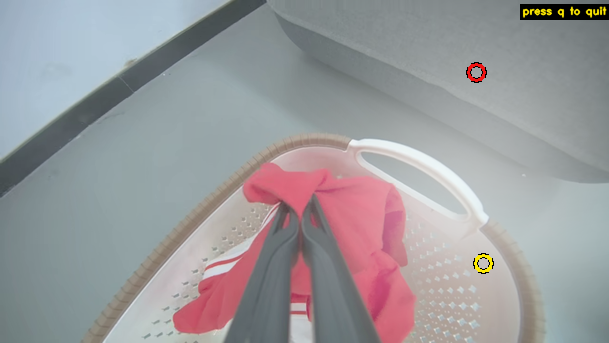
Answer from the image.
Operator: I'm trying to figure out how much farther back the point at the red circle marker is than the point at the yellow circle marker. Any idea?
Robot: 64 millimeters
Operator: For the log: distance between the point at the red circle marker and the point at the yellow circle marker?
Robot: 190 millimeters
